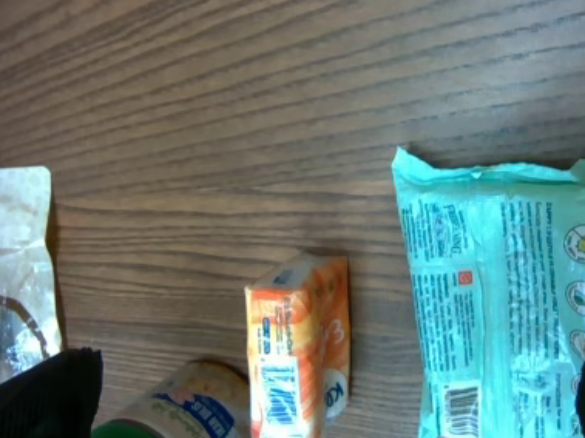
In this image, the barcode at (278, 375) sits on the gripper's left.
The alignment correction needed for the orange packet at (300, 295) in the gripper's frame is 1.6 cm left and 4.1 cm down.
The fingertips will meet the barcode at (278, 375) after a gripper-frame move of 2.5 cm left, 7.1 cm down and 7.3 cm forward.
